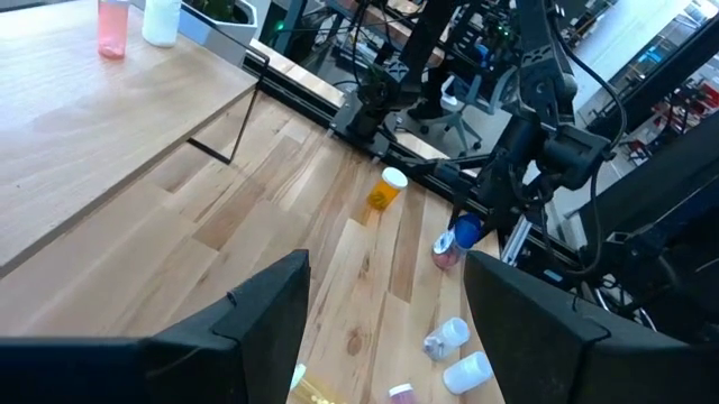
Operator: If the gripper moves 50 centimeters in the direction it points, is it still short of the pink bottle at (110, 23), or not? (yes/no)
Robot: no
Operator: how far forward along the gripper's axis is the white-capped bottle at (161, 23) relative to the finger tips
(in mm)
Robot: Depth-wise, along the approach, the white-capped bottle at (161, 23) lies in front of the fingers by 342 millimeters.
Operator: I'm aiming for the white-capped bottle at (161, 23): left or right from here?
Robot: Relative to the end effector, the white-capped bottle at (161, 23) falls on the left.
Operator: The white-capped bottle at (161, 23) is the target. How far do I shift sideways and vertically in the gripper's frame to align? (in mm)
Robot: Aligning the claw with the white-capped bottle at (161, 23) in the tool frame takes 231 millimeters to the left and 108 millimeters up.
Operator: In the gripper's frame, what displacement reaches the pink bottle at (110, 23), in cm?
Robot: In the end effector's own frame, reaching the pink bottle at (110, 23) takes a move of 24.7 centimeters to the left, 10.1 centimeters up and 27.8 centimeters forward.
